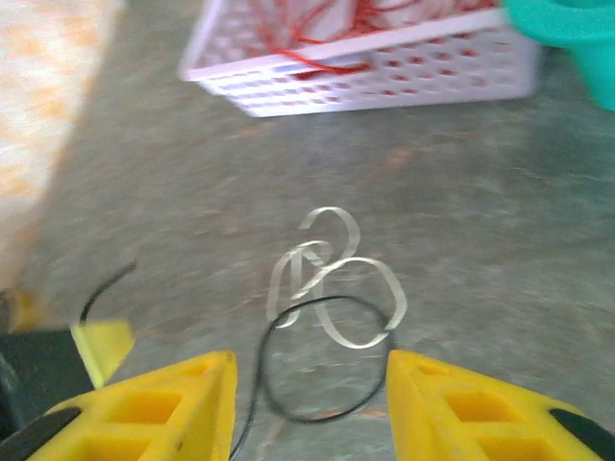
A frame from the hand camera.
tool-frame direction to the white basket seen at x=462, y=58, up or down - Up.
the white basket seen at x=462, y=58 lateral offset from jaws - 8.3cm right.
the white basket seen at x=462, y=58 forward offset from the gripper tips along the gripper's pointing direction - 15.8cm.
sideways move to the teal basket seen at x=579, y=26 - 9.0cm right.
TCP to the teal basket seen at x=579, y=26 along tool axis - 7.4cm.
